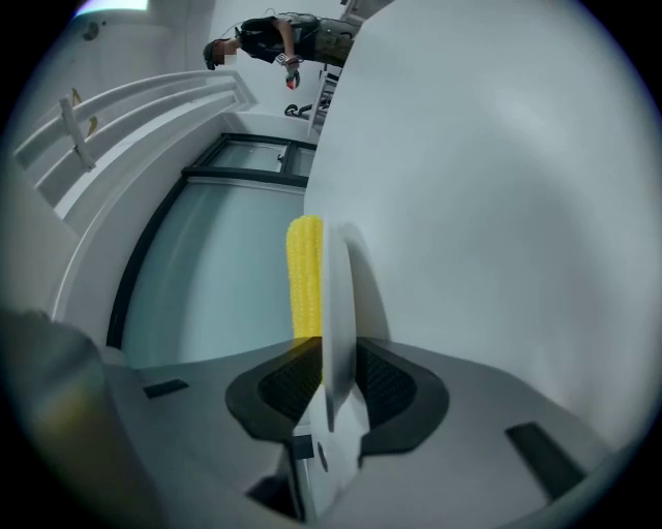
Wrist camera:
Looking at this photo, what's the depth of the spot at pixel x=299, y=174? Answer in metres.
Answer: 1.303 metres
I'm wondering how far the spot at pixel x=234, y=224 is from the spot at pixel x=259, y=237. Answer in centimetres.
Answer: 18.7 centimetres
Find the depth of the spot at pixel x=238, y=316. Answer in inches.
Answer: 25.7 inches
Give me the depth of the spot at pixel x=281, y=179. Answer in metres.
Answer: 1.070 metres
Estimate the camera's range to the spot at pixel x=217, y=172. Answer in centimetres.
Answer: 89.0 centimetres
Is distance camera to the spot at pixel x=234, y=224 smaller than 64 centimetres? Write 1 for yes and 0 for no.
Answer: 0
